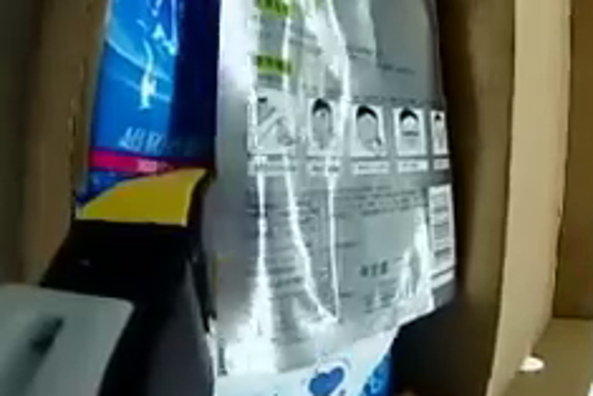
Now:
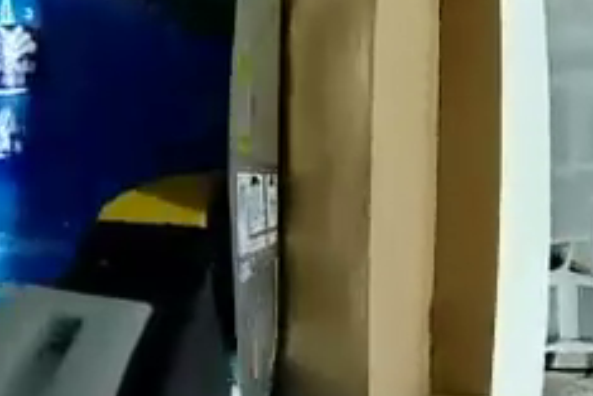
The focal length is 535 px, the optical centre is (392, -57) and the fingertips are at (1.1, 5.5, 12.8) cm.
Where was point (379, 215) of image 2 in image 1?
[517, 144]
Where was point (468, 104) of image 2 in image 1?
out of view
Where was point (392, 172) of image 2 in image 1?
[528, 106]
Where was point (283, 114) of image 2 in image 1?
[436, 27]
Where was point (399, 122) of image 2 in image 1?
[536, 52]
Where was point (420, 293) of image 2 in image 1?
[550, 221]
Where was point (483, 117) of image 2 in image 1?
out of view
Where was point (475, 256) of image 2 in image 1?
out of view
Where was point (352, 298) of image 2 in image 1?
[490, 222]
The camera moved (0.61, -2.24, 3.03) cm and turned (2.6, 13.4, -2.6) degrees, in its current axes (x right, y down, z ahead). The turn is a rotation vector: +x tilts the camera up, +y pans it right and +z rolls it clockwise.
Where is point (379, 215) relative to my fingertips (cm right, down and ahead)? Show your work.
Same point in image 1: (517, 144)
Lens distortion: too large to triangulate
Estimated depth ≈ 17.9 cm
Right of the camera ≈ -0.5 cm
Down from the camera ≈ 10.0 cm
From the fingertips = (right, down, depth) - fingertips = (-0.5, 10.0, 17.9) - (1.1, 5.5, 12.8) = (-1.6, 4.5, 5.1) cm
Between the fingers? no
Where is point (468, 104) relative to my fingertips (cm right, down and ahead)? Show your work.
Same point in image 1: out of view, so can't triangulate
Estimated depth ≈ 32.1 cm
Right of the camera ≈ 4.7 cm
Down from the camera ≈ 10.1 cm
From the fingertips = (right, down, depth) - fingertips = (4.7, 10.1, 32.1) - (1.1, 5.5, 12.8) = (3.6, 4.6, 19.3) cm
Between the fingers? no
